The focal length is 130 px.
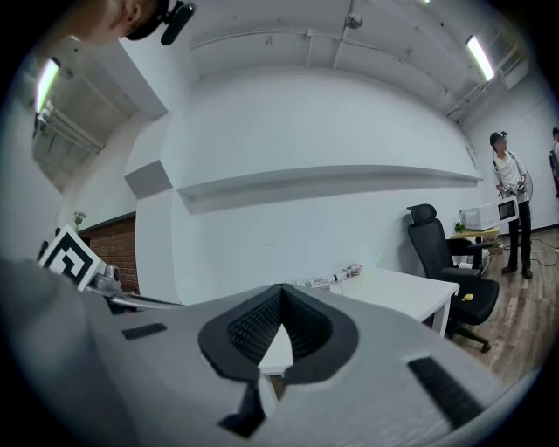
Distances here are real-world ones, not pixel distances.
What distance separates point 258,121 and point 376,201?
1.137 meters

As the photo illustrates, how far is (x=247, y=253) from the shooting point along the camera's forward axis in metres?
0.861

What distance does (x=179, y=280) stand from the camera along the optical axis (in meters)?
0.658

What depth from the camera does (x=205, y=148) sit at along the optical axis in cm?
82.2

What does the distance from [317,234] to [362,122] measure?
108.6 cm

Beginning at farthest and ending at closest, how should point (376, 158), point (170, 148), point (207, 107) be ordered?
point (207, 107)
point (376, 158)
point (170, 148)

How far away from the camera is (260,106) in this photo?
2.970 ft

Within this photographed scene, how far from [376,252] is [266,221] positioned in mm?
872

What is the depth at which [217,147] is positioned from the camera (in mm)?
824

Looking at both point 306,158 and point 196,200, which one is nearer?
point 306,158

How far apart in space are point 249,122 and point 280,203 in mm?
686

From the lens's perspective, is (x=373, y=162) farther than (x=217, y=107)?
No

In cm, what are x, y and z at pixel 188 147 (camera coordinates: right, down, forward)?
(-72.2, -57.7, 82.8)

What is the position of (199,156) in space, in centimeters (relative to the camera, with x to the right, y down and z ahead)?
(-58.4, -46.3, 81.0)

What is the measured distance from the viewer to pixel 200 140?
0.838 meters

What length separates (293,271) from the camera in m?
0.843

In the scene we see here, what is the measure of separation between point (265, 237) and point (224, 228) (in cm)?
30.2

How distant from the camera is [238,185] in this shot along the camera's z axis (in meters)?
0.914

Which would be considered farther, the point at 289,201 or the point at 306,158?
the point at 289,201

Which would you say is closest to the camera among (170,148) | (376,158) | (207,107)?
(170,148)

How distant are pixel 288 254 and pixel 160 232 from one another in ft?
2.841

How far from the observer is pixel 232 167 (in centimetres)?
79.2

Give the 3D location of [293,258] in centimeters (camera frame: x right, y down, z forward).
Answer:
(8.9, 25.5, 85.8)
